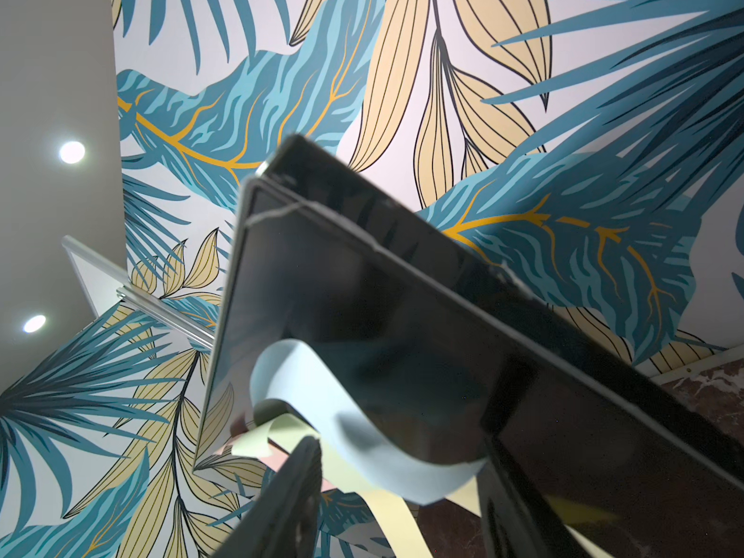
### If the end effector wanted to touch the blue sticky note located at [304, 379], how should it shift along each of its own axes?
3.0 cm left, 1.5 cm up and 1.2 cm forward to get there.

